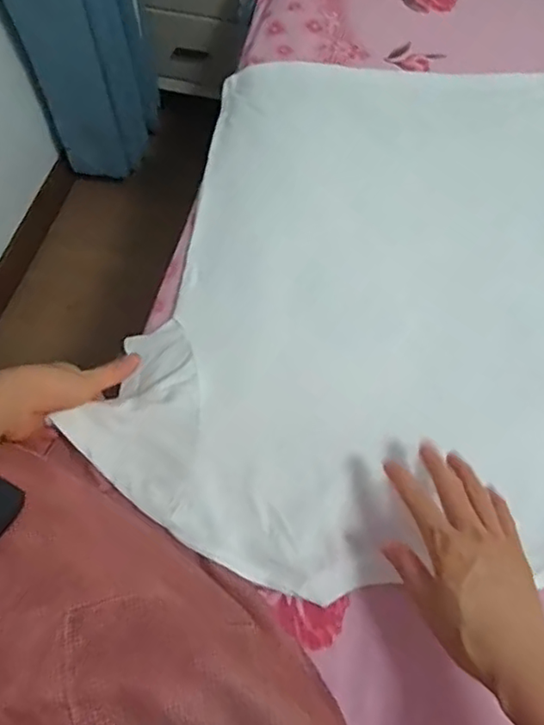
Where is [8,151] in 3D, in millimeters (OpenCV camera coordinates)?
(-529, -424, 1162)

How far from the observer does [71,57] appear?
1.075 m

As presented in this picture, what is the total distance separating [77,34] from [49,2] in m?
0.074

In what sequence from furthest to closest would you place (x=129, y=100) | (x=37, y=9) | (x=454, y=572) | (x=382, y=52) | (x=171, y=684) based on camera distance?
(x=129, y=100)
(x=37, y=9)
(x=382, y=52)
(x=454, y=572)
(x=171, y=684)

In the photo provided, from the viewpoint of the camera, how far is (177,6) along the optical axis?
43.42 inches

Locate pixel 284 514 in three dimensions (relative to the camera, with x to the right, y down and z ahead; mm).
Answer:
(12, 133, 567)

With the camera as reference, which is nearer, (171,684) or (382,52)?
(171,684)

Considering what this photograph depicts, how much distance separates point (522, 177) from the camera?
2.260 feet

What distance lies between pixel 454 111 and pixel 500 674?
0.622 m

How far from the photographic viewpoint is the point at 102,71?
1.128 metres

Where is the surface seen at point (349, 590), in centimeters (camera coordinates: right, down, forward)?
(6.8, 19.1, 54.5)

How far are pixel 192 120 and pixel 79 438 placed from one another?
0.944 metres

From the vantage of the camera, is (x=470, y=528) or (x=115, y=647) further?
(x=470, y=528)

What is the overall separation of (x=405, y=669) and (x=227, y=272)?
399mm

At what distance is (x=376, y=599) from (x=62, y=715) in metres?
0.261

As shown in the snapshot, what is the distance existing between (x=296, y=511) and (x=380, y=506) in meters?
0.076

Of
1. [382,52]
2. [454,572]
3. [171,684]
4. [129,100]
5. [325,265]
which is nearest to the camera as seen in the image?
[171,684]

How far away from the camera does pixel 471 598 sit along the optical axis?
432 millimetres

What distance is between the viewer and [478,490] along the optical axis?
1.656 ft

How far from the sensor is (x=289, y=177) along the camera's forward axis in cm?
68.1

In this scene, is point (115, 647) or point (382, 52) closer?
point (115, 647)

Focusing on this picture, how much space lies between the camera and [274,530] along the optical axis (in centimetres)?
56.1

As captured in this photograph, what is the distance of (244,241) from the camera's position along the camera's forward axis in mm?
657
